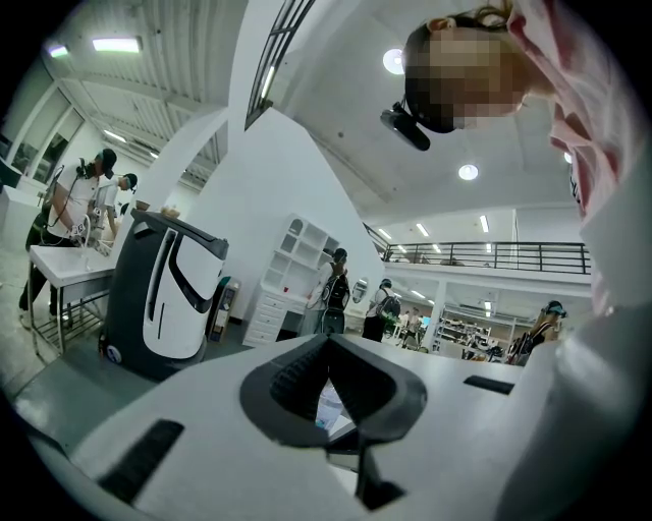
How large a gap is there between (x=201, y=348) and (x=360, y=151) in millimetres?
6462

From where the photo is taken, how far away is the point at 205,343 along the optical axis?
970 mm

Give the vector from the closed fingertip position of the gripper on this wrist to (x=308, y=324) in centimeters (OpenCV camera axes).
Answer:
(-22.2, 76.3, 169.9)

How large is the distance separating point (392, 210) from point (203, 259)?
748.0cm

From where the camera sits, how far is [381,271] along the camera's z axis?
349.3 cm

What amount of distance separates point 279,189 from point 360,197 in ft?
19.176

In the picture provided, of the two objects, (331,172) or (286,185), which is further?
(331,172)

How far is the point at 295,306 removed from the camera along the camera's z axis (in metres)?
1.851

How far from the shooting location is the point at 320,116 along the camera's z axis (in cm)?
395.1

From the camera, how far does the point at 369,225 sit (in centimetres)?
766.3

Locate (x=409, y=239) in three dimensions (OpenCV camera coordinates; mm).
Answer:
(4577, -1043, 7753)

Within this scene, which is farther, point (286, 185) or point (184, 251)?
point (286, 185)

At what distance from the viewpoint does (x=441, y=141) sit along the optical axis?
3.199 meters

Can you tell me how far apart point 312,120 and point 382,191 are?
13.365ft

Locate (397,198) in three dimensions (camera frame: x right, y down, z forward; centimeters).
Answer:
(328.5, -271.9, 632.2)

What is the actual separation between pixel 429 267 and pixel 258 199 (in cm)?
490.7

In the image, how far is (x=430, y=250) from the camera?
5103 mm

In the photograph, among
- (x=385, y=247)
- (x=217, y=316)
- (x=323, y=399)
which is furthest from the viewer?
(x=385, y=247)

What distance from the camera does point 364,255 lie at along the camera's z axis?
3150mm

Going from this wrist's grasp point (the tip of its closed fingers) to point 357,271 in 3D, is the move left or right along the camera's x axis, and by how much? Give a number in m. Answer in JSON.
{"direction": "right", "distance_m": 0.631}

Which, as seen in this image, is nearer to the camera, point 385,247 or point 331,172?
point 331,172

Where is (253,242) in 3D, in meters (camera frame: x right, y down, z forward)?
(-1.017, -0.225, 2.035)

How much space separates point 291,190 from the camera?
2.294 m

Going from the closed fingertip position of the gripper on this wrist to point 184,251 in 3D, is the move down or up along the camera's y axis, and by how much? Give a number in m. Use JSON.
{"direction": "up", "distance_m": 0.091}

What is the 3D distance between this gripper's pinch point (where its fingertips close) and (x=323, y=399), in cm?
33.4

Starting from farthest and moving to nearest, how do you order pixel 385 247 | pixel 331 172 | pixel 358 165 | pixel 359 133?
1. pixel 385 247
2. pixel 358 165
3. pixel 359 133
4. pixel 331 172

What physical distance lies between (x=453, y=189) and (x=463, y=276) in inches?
134.10
